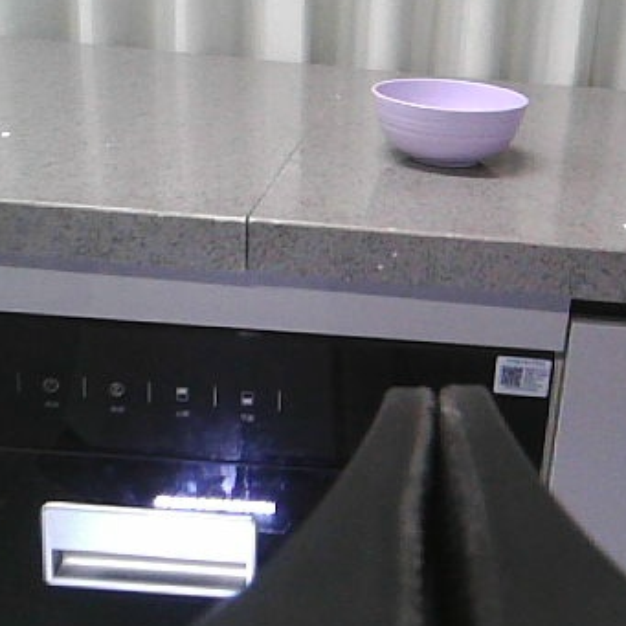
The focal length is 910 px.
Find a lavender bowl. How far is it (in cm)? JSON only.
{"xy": [447, 122], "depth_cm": 72.2}
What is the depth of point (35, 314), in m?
0.649
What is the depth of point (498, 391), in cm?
66.9
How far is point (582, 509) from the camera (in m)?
0.698
